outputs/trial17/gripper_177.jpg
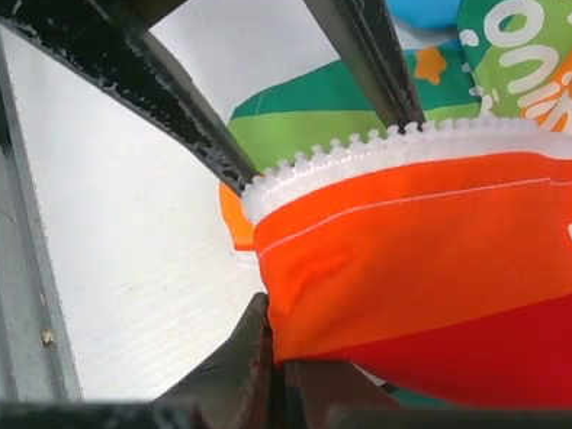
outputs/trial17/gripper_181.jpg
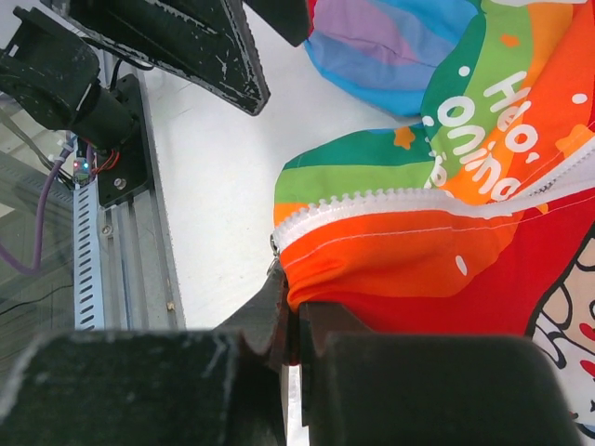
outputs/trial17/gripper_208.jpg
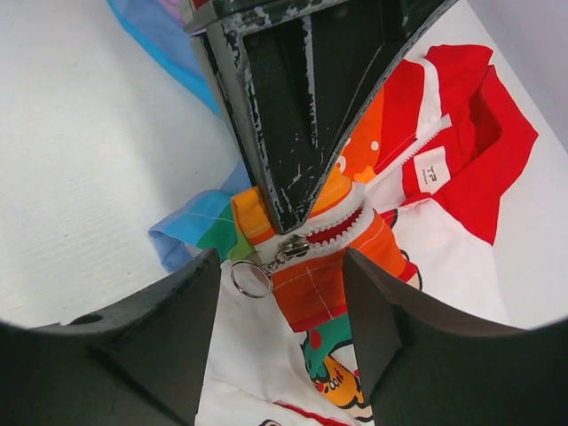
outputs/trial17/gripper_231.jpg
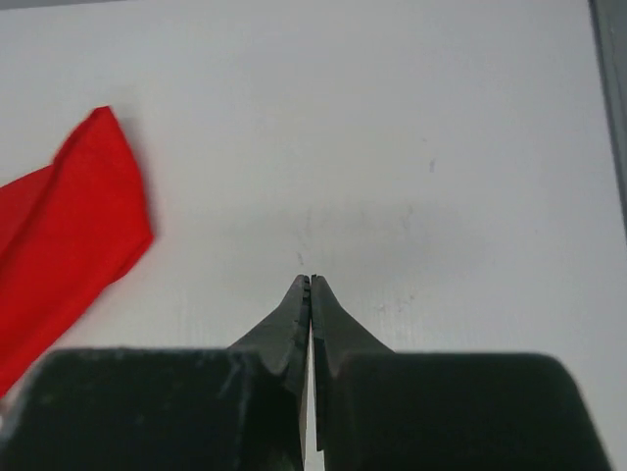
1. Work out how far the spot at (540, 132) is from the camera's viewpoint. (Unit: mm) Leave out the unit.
354
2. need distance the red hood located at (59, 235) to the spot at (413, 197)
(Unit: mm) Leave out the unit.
320
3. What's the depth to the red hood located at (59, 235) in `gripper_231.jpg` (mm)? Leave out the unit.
333
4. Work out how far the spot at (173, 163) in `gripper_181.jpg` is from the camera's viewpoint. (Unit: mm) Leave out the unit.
409
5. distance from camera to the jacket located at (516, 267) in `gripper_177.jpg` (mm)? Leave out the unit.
108
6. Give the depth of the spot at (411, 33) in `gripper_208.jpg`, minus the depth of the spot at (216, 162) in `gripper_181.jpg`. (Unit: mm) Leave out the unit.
-272
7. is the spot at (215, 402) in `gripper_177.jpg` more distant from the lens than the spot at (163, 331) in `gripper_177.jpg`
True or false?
False.
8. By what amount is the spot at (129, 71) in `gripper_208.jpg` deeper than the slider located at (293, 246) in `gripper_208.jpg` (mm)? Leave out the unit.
135
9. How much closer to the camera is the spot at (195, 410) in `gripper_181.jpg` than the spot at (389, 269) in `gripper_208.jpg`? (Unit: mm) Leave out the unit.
129
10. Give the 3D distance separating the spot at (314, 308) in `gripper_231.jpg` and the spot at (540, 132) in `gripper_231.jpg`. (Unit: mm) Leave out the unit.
346
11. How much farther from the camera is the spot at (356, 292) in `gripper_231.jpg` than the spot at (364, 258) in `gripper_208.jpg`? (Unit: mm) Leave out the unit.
212
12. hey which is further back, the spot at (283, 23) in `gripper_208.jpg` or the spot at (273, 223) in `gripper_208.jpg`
spot at (273, 223) in `gripper_208.jpg`
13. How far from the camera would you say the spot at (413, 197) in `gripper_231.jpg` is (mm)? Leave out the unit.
352
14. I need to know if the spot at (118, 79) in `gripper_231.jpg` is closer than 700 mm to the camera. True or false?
True.
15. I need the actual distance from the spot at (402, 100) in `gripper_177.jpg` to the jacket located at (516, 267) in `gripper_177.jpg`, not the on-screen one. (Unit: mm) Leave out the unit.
59
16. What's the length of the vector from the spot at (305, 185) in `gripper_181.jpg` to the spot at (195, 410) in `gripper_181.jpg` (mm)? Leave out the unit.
281
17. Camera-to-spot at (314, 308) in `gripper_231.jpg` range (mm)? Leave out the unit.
106
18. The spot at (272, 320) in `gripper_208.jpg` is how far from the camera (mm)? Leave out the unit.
257
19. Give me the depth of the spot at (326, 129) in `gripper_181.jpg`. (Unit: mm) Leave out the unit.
354
